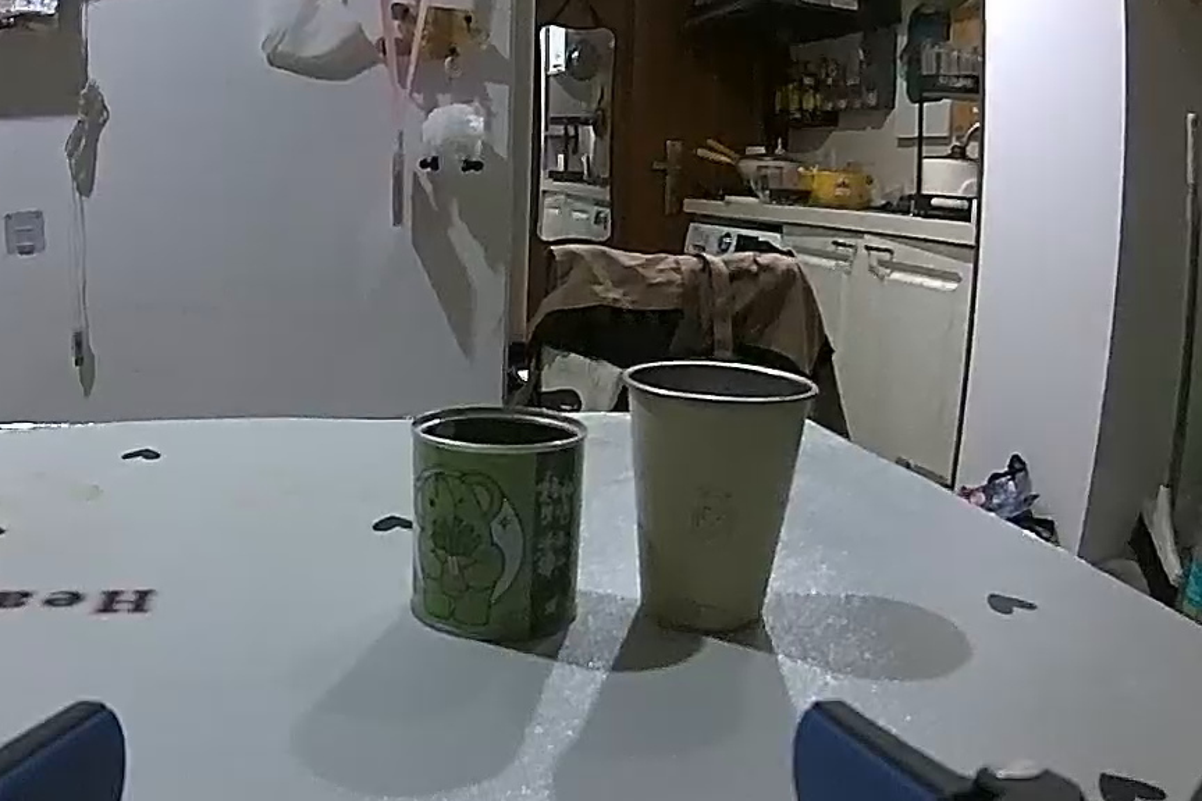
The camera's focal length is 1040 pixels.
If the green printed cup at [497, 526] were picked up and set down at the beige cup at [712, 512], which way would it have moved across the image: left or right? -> right
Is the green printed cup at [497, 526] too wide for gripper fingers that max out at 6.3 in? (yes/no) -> no
